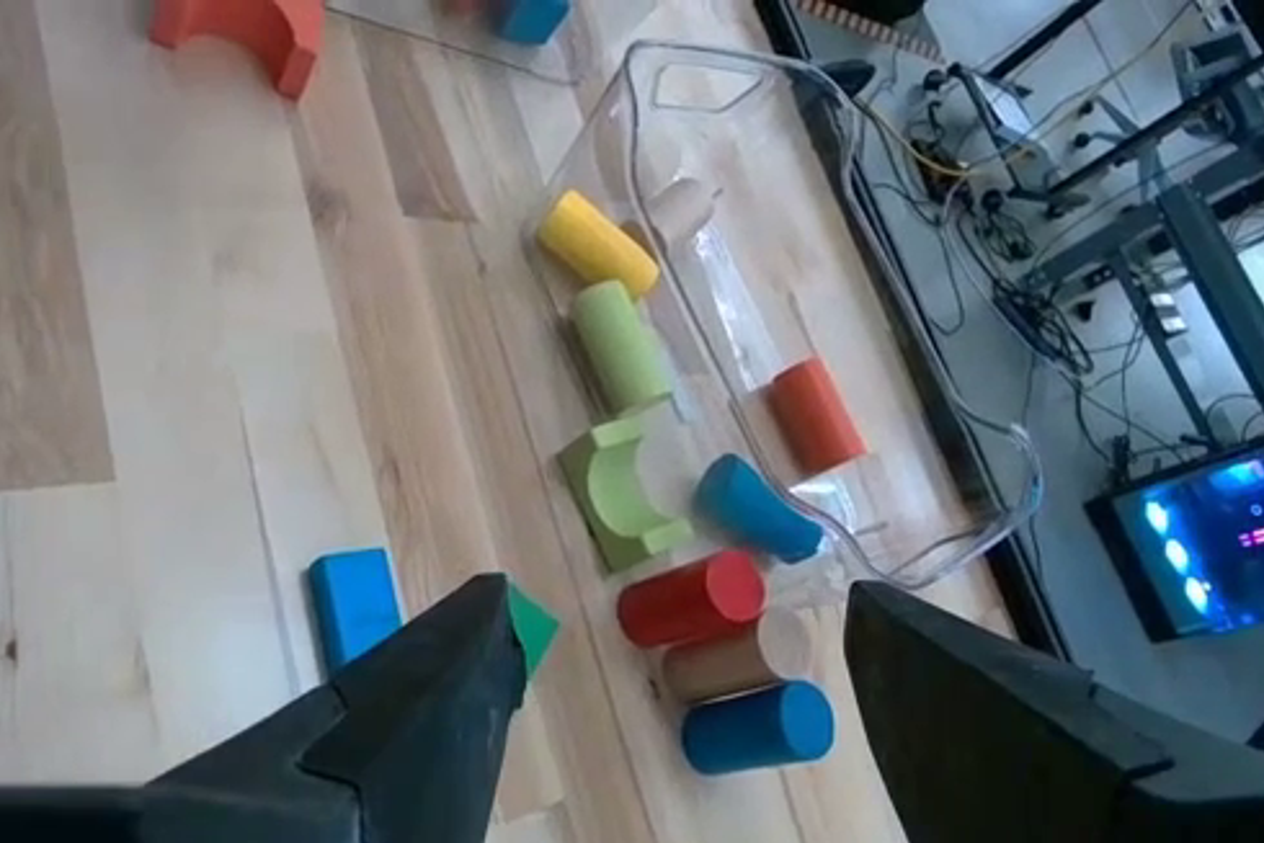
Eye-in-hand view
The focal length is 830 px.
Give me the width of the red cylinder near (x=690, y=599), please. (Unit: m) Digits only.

0.033

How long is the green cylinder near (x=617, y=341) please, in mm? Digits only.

62

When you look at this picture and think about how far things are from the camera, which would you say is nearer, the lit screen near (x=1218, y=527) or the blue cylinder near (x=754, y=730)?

blue cylinder

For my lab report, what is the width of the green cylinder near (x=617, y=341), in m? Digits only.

0.034

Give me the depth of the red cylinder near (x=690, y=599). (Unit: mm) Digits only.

332

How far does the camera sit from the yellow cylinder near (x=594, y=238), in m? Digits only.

0.401

